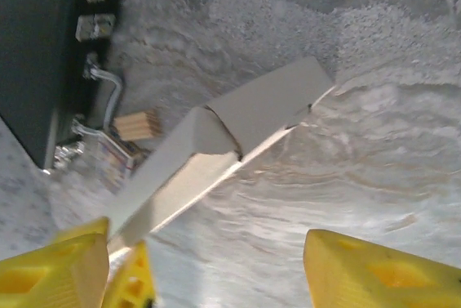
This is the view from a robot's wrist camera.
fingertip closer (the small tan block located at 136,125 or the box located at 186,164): the box
